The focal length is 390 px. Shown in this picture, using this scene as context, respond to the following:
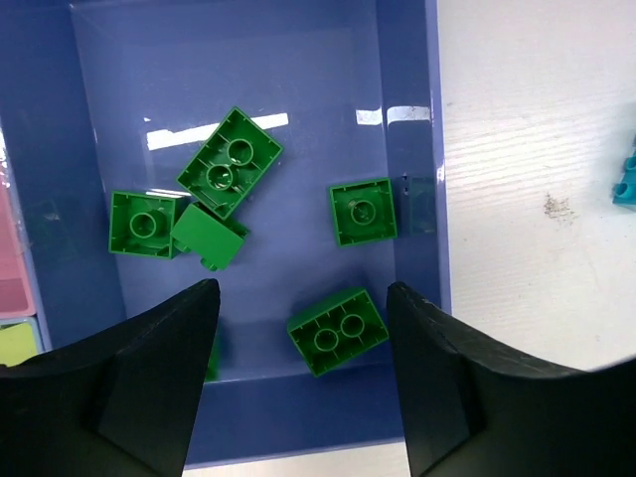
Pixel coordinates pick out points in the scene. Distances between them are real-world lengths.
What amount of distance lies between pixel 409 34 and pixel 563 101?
0.387 feet

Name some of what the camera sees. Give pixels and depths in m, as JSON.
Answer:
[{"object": "medium-blue tray", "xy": [407, 149], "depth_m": 0.179}]

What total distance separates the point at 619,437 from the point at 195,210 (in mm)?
172

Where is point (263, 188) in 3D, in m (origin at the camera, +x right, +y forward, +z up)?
(-0.028, 0.214, 0.031)

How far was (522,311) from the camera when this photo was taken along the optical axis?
0.779ft

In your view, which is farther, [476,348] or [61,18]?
[61,18]

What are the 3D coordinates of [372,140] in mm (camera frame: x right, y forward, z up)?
(32, 213, 57)

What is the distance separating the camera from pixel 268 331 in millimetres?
228

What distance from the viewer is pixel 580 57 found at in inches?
8.43

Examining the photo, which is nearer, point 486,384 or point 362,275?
point 486,384

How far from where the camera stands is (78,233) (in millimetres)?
183

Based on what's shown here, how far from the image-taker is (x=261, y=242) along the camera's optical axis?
0.719 ft

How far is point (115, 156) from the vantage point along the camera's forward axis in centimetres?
20.7

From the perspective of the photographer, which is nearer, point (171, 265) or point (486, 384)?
point (486, 384)

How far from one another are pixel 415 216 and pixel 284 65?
10.6cm

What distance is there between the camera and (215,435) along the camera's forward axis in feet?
0.608

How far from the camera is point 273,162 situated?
0.193 metres

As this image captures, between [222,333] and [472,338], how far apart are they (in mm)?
167
